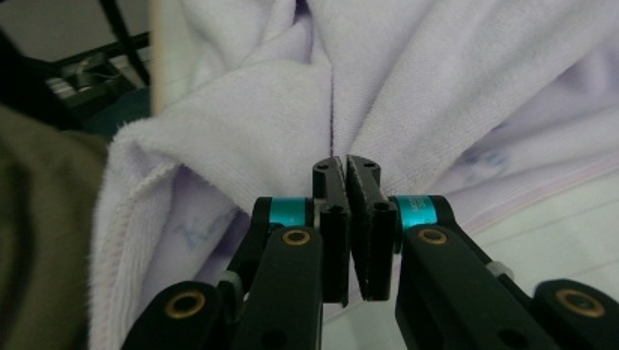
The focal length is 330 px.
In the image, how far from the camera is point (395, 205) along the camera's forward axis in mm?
85

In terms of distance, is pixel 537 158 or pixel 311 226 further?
pixel 537 158

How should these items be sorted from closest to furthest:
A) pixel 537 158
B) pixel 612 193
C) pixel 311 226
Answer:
1. pixel 311 226
2. pixel 612 193
3. pixel 537 158

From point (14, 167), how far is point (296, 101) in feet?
0.74

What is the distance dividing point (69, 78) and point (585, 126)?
51.30 inches

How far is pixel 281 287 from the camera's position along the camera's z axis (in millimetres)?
58

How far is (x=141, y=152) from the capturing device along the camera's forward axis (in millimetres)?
142

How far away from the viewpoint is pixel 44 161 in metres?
0.24

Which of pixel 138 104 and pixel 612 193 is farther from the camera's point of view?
pixel 138 104

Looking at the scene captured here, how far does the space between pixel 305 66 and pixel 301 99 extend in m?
0.03

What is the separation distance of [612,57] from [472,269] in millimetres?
185

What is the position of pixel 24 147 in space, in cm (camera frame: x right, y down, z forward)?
(-21.7, -2.1, 24.6)

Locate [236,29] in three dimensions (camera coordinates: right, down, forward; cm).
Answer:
(-4.9, -9.9, 21.9)

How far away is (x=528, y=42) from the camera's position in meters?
0.17

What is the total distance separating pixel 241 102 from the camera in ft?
0.57

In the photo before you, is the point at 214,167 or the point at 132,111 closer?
the point at 214,167

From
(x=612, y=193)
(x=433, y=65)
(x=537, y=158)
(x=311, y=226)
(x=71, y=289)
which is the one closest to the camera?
(x=311, y=226)

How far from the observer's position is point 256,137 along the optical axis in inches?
6.61

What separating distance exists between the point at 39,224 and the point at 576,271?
302 mm

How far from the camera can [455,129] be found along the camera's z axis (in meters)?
0.16

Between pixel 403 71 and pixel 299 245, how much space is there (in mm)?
141

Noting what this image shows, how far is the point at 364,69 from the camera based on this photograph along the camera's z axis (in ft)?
0.64

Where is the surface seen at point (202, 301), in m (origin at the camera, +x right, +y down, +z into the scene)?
(-0.019, 0.022, 0.057)
